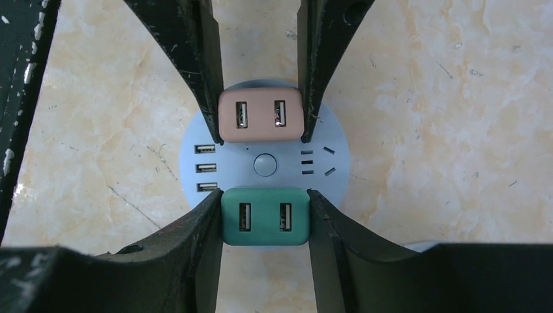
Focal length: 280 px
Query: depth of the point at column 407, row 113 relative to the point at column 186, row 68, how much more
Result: 10.2 cm
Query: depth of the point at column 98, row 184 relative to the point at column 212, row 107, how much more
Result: 6.9 cm
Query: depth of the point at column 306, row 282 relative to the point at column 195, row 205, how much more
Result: 3.3 cm
